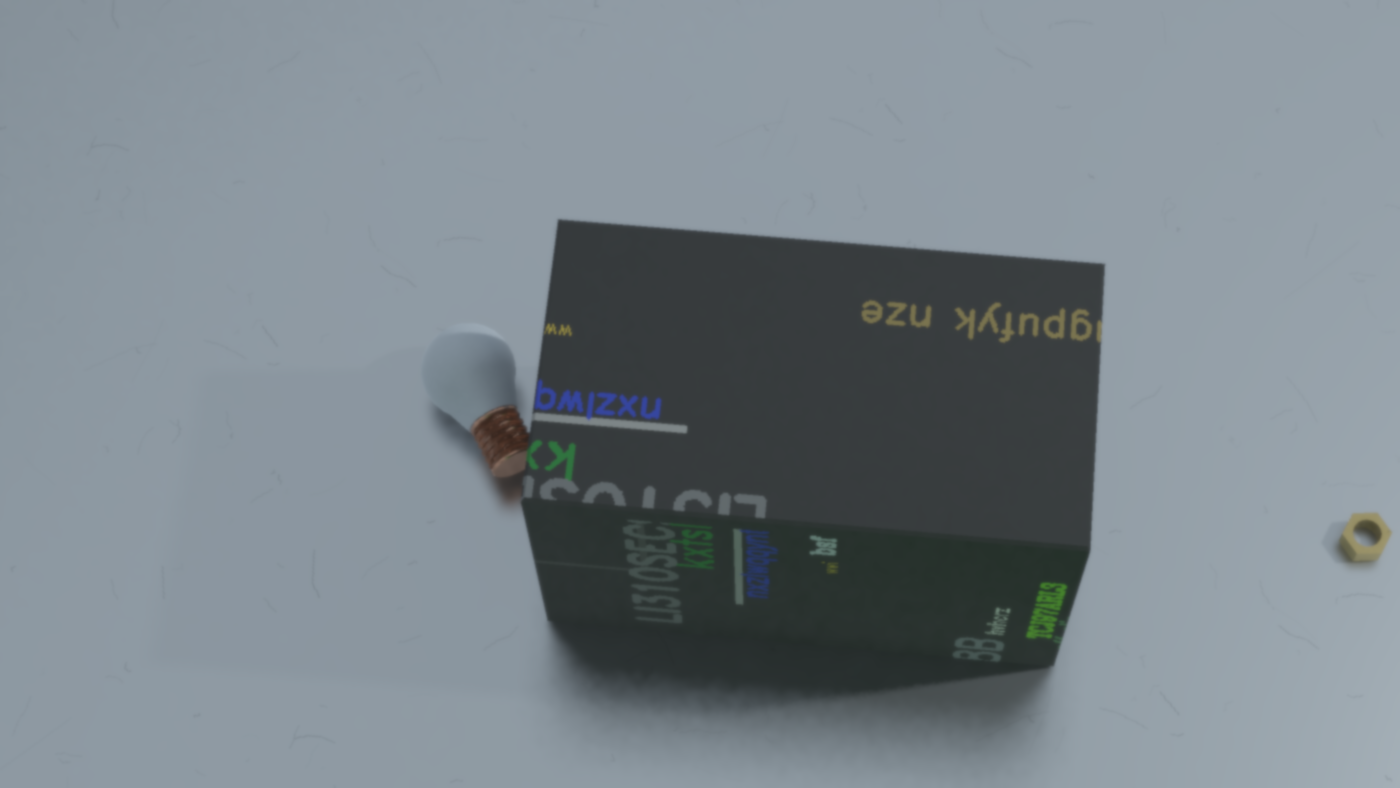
Seen from the camera, the box @ (x=814, y=441) lies at a depth of 0.568 m.
The camera depth at the spot at (x=973, y=613) is 0.601 m.
Going straight from the spot at (x=1300, y=401) to the bulb @ (x=478, y=391) covers 0.187 m.
The camera is separated from the bulb @ (x=478, y=391) by 0.638 m.
Relative to the camera, the nut @ (x=1375, y=527) sits at a depth of 0.638 m.
The Euclidean distance from the spot at (x=638, y=592) to the nut @ (x=1375, y=527) measures 0.167 m.
The range from the camera to the spot at (x=638, y=592) is 0.611 m.
